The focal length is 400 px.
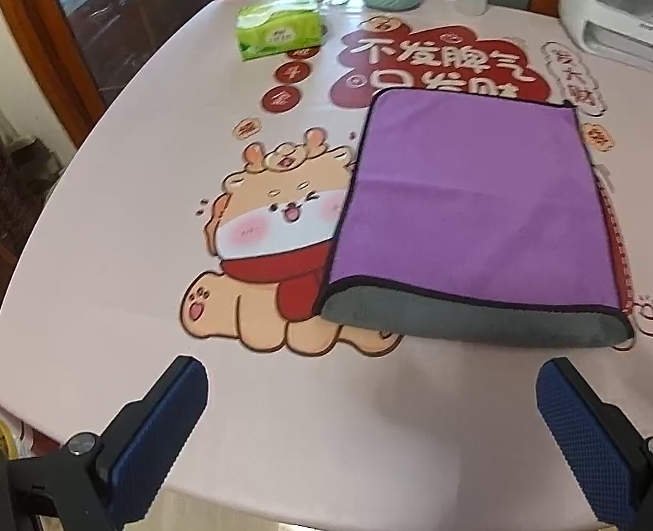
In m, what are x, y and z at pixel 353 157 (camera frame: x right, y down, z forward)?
(0.029, -0.122, 0.437)

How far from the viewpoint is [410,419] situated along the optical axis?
294 mm

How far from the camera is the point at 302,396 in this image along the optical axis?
12.31 inches

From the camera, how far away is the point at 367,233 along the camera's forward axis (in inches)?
14.90

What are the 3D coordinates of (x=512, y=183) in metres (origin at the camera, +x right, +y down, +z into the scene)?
(0.203, -0.090, 0.394)

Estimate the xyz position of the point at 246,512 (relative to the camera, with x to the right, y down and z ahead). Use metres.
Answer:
(-0.070, 0.200, 0.272)

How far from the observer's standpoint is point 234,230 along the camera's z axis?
15.78 inches

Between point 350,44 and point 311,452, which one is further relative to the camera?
point 350,44

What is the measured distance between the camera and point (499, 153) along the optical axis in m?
0.417

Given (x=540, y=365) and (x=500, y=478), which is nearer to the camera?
(x=500, y=478)

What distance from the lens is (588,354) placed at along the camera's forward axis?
11.67 inches

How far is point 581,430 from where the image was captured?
0.077 meters

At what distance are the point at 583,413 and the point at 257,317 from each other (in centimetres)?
30.0

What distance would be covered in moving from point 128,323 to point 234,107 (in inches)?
12.58

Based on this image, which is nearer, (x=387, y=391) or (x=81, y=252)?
(x=387, y=391)

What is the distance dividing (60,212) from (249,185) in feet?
0.929

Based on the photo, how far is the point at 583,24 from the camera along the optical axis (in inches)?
19.36

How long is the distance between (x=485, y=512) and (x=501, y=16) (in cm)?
81.2

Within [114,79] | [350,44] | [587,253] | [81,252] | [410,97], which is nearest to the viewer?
[587,253]

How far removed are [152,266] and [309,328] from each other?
0.184m

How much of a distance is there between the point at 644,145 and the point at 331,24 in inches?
22.03

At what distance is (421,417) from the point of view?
29.3 cm

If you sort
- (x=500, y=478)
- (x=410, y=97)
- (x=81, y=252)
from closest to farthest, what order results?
(x=500, y=478) → (x=81, y=252) → (x=410, y=97)
